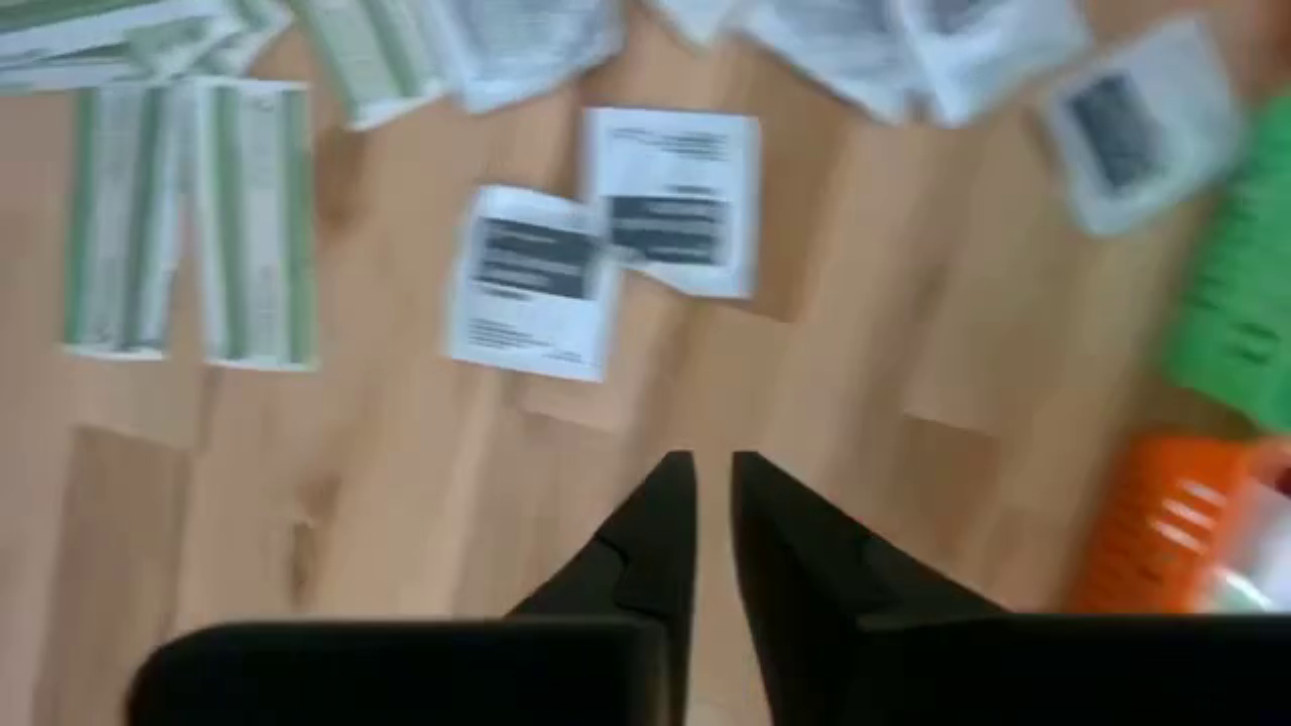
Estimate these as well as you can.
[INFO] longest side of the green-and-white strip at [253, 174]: 3.5 inches.
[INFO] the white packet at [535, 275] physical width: 2.0 inches.
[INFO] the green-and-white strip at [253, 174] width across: 1.5 inches.
